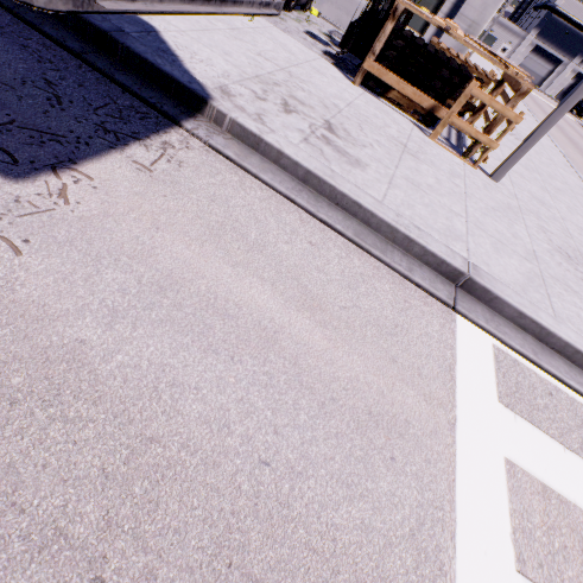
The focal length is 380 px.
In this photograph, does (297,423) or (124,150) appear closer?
(297,423)

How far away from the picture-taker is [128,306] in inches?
94.4

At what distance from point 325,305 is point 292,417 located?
115 cm

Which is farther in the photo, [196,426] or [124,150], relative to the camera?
[124,150]

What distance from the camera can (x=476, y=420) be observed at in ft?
10.8

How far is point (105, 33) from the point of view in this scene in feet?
13.9

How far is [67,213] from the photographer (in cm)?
264

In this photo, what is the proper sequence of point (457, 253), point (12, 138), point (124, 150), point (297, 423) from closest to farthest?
point (297, 423) → point (12, 138) → point (124, 150) → point (457, 253)

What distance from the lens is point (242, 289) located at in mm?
2992

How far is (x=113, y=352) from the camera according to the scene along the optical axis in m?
2.16

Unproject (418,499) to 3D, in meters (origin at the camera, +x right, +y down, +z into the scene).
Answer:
(0.80, 1.33, 2.53)

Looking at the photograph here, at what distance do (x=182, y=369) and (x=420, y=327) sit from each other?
96.6 inches

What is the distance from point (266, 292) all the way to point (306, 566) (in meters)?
1.81

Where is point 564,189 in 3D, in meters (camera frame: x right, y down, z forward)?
(7.56, -2.86, 11.07)

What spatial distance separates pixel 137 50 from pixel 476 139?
6.39m

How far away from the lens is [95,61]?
4.09m

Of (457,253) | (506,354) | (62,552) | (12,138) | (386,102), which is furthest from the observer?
(386,102)

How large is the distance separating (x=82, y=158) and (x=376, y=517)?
3.43m

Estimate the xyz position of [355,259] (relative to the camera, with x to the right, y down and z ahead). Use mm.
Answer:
(663, -344, 4067)

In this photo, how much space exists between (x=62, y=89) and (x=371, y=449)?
426cm

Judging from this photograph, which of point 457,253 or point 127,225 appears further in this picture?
point 457,253

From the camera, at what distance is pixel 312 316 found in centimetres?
317

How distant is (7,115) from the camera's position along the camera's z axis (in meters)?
2.99
